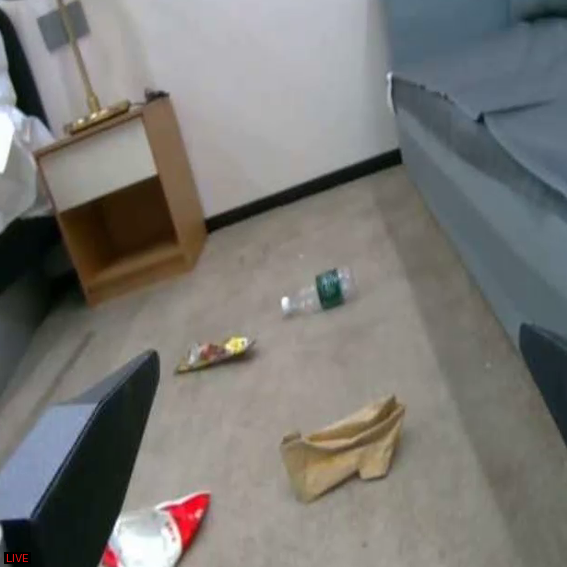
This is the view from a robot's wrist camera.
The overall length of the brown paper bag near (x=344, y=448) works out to 17.3 cm.
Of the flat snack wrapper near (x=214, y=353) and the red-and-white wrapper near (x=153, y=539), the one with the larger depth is the flat snack wrapper.
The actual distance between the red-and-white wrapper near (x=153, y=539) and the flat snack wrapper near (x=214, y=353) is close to 43.5 cm.
